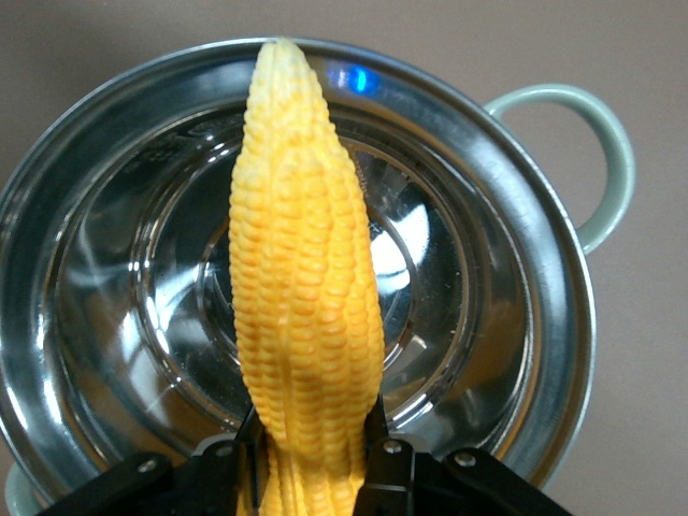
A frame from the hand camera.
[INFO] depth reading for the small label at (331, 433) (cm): no small label in view
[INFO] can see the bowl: true
